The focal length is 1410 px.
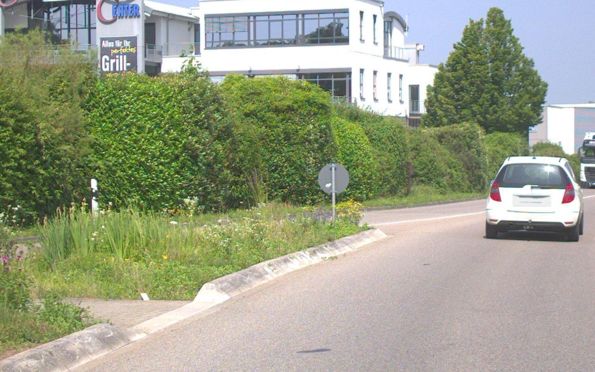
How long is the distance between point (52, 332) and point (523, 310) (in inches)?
207

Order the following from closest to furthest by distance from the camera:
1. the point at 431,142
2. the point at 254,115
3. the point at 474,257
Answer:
the point at 474,257 → the point at 254,115 → the point at 431,142

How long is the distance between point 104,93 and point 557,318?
20587 millimetres

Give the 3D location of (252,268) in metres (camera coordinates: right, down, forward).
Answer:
(-0.54, 0.97, 16.74)

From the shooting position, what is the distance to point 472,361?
35.0ft

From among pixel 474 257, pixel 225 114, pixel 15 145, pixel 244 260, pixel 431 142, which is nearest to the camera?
pixel 244 260

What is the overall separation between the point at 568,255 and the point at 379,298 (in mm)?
7262

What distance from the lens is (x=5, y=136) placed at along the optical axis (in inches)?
1085

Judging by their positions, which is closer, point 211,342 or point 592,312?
point 211,342

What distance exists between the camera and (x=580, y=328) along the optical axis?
41.1ft

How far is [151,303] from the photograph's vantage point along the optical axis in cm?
1438

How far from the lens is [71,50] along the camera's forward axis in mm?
33389

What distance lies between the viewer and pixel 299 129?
41762 mm

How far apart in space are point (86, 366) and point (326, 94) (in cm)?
3247

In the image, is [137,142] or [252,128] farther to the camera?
[252,128]

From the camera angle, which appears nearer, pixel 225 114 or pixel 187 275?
pixel 187 275

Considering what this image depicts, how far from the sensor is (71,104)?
30397 mm

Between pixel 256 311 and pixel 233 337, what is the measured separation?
1739 millimetres

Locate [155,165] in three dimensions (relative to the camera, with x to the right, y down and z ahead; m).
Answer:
(-3.34, -0.47, 33.18)

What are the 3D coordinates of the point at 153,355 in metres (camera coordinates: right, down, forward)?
(-1.11, 1.30, 10.85)

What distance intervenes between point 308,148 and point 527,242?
17.9 metres

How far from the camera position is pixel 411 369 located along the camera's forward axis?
10.2m

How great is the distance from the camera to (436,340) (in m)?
11.7
